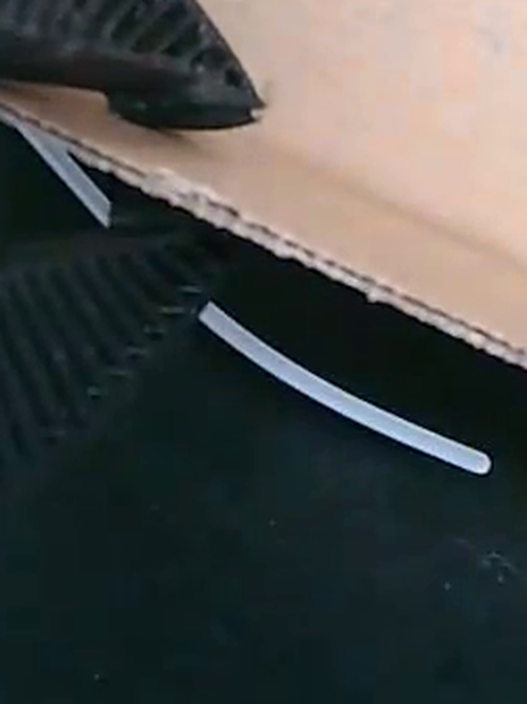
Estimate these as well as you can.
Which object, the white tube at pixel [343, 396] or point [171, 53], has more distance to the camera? The white tube at pixel [343, 396]
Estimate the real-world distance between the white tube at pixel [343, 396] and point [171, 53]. 6.7 cm
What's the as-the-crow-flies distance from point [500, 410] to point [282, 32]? 7.0 cm
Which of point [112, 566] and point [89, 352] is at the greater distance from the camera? Point [112, 566]
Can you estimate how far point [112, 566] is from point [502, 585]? 6.5 cm
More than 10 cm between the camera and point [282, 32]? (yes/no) Yes
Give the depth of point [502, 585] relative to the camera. 16.3 cm
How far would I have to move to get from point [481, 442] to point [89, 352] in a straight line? 7.8 cm
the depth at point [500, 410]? 15.5 cm
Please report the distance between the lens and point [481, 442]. 15.7 cm
